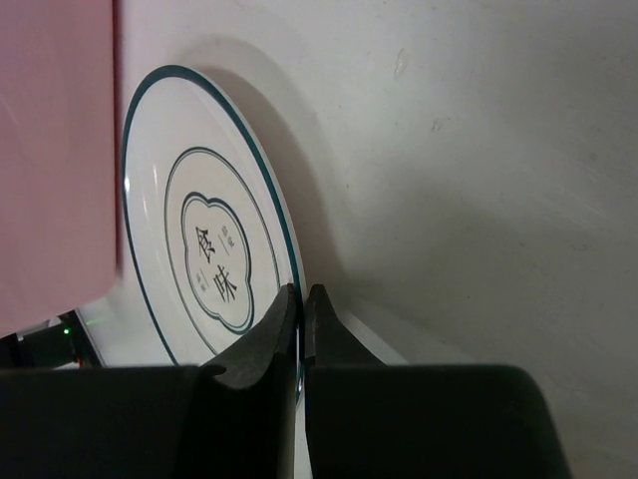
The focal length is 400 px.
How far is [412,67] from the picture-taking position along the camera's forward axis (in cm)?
9.8

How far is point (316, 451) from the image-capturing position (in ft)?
0.098

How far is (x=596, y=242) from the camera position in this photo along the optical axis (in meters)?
0.080

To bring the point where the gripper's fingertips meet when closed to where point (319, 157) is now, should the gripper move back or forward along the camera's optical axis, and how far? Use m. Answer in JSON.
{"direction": "back", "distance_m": 0.020}

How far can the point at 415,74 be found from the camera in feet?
0.321

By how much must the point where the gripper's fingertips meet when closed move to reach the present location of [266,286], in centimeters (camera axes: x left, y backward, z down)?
(1.9, -2.5, 0.0)

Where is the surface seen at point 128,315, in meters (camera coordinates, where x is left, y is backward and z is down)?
(0.182, -0.370, 0.069)

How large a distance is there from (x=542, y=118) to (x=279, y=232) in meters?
0.101

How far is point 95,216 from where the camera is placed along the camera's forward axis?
29.5cm

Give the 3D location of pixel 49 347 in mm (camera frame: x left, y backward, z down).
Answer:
(392, -561, 152)

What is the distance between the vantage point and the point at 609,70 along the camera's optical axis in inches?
2.81

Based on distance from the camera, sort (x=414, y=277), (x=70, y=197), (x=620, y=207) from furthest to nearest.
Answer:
(x=70, y=197) → (x=414, y=277) → (x=620, y=207)

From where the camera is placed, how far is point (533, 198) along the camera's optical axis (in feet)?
0.282

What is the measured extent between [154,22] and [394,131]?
0.145 metres

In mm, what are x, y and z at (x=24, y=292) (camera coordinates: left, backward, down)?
(217, -285, 37)

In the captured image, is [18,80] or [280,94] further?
[18,80]

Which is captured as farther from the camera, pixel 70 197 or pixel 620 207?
pixel 70 197

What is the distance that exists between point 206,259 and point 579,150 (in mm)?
176

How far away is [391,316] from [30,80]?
22.9 centimetres

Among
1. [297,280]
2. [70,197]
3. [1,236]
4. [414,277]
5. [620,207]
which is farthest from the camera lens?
[70,197]

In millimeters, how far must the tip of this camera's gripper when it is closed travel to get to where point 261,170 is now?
50

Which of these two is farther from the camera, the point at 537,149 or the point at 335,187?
the point at 335,187

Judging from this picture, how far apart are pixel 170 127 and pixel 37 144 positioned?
0.101 m

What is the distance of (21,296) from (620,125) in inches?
13.93

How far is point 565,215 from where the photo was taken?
8.3cm

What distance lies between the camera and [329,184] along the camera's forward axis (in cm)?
12.9

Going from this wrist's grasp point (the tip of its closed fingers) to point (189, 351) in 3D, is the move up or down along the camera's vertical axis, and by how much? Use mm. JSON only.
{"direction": "down", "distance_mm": 51}
